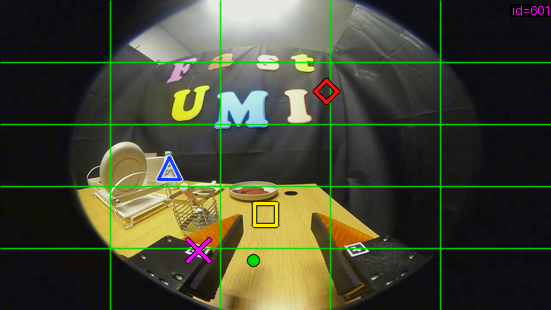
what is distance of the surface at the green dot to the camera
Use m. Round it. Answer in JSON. {"answer_m": 0.17}
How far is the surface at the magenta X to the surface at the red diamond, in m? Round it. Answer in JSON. {"answer_m": 1.12}
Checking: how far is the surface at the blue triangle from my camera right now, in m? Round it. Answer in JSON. {"answer_m": 0.50}
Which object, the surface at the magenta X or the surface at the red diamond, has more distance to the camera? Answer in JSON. {"answer": "surface at the red diamond"}
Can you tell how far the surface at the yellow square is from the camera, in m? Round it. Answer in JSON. {"answer_m": 0.36}
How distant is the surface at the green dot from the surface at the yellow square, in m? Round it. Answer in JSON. {"answer_m": 0.19}
